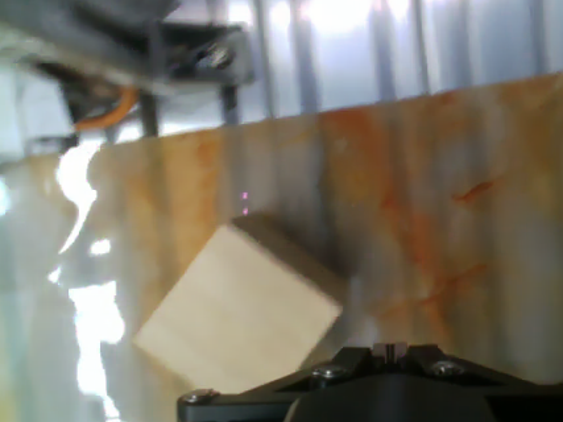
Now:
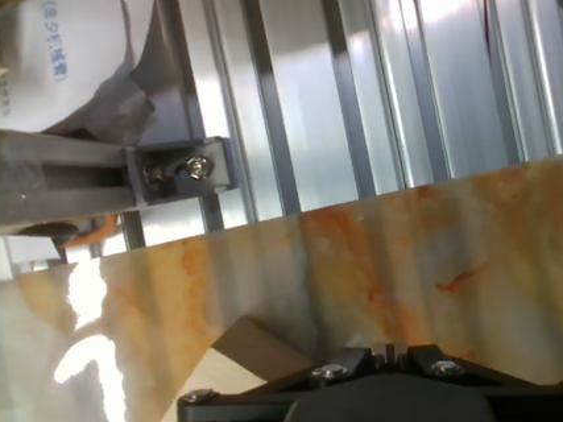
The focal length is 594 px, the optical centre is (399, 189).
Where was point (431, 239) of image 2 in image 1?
[451, 147]
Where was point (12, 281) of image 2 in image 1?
[23, 161]
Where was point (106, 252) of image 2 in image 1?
[120, 138]
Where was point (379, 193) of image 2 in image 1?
[399, 96]
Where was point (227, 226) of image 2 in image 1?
[244, 120]
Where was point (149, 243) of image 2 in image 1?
[164, 133]
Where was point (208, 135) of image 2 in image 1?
[232, 21]
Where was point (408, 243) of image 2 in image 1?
[426, 150]
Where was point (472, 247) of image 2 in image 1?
[492, 158]
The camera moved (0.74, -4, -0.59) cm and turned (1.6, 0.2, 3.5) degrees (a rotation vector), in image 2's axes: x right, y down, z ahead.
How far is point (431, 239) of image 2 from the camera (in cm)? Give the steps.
Same point in image 1: (451, 147)
Lens distortion: small
Without the rotation = (451, 147) rotated by (-1.6, -0.2, -3.5) degrees = (447, 161)
Parallax in y = 161 − 239 = -78 px
Pixels from centre = 161 − 189 = -28 px
Depth = (focal length × move down − pixels from centre × move ahead) / parallax = (594 × (-4) − (-28) × (-0.59)) / (-78) = (-2376 − 16.52) / (-78) = -2392.52 / (-78) = 30.7 cm
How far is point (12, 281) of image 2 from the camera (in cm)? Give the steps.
Same point in image 1: (23, 161)
Lens distortion: small
Without the rotation = (23, 161) rotated by (-1.6, -0.2, -3.5) degrees = (20, 201)
Parallax in y = 201 − 281 = -80 px
Pixels from centre = 201 − 189 = 12 px
Depth = (focal length × move down − pixels from centre × move ahead) / parallax = (594 × (-4) − 12 × (-0.59)) / (-80) = (-2376 − (-7.08)) / (-80) = -2368.92 / (-80) = 29.6 cm
